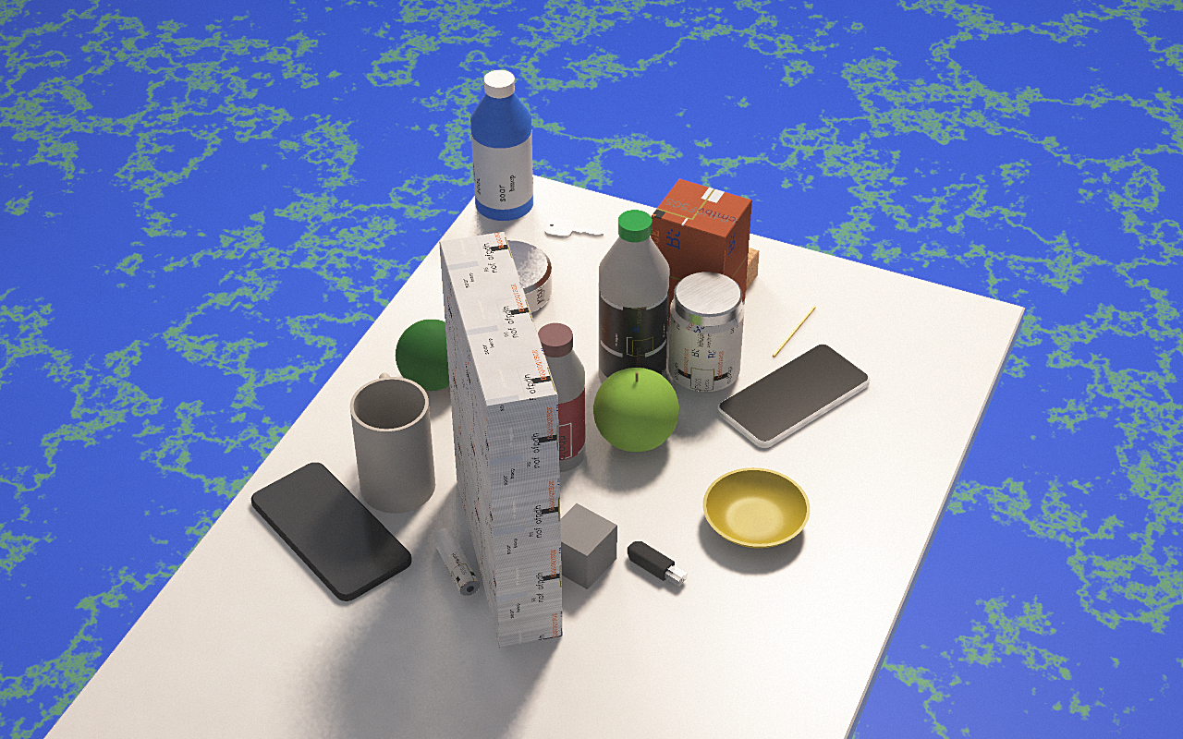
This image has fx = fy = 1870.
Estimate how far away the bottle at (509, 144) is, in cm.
187.0
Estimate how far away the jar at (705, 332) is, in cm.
174.3
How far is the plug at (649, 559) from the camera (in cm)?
161.5
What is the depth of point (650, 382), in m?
1.653
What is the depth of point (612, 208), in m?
1.949
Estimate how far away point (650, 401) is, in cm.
164.3
